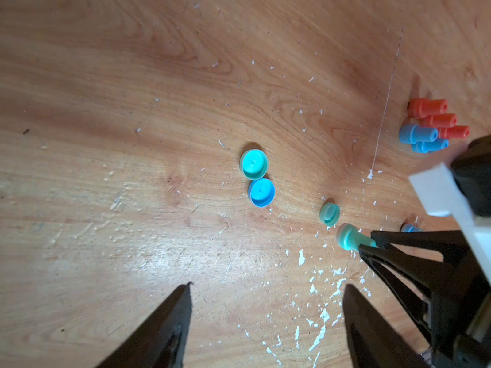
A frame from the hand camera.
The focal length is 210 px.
From where the fingers are now, what move reaches the teal cap at (254, 159)? Give all three directions. Roughly is fine. Reply in plain English. About 10 mm to the left, 17 mm up and 116 mm forward.
Could you work out how far sideways the hand must move to line up with the blue cap at (262, 190)? Roughly is fine. Tell me briefly. Maybe 2 mm to the left.
Give me the range from the camera to the blue cap at (262, 190). Roughly is fine. Tell me briefly. 203 mm or so.
